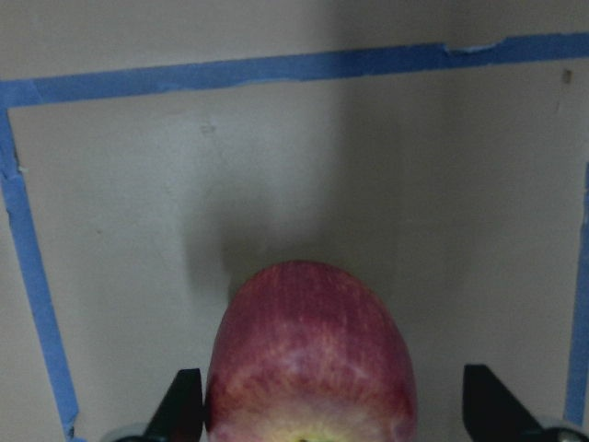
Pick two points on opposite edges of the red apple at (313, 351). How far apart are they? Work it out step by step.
True size ≈ 7.0 cm
Edge pixels: (213, 351), (408, 351)
Size in the image = 408 - 213 = 195 px
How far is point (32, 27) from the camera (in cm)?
15.6
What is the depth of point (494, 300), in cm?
19.0
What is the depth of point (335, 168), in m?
0.172
